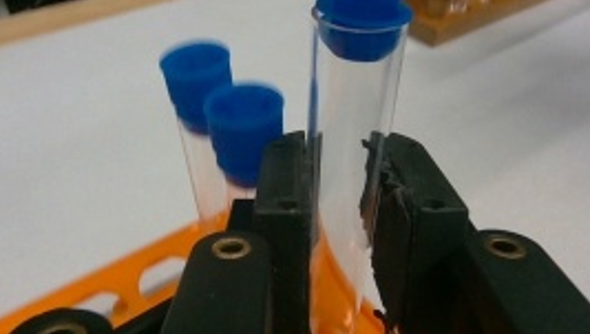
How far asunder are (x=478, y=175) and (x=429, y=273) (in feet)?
0.64

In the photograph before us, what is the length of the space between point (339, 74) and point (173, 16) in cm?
35.9

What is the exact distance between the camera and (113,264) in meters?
0.15

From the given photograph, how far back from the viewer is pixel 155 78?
0.32 metres

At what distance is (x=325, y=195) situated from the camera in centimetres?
7.8

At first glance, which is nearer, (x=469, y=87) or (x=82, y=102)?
(x=82, y=102)

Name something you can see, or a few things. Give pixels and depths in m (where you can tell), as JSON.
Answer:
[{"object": "orange rack", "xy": [113, 290], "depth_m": 0.142}, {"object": "clear test tube", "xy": [345, 167]}]

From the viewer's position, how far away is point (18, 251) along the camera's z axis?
0.21 metres

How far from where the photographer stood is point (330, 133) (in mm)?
72

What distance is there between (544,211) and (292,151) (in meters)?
0.20

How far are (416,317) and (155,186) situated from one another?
0.623 ft

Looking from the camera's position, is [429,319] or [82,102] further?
[82,102]

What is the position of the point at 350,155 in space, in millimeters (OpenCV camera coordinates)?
(8, -2, 73)

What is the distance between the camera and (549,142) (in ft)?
0.91

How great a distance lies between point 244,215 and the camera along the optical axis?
0.284 ft

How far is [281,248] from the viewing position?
76 mm

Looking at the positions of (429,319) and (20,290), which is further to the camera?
(20,290)

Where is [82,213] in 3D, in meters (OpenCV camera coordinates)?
(-0.102, 0.022, 0.231)
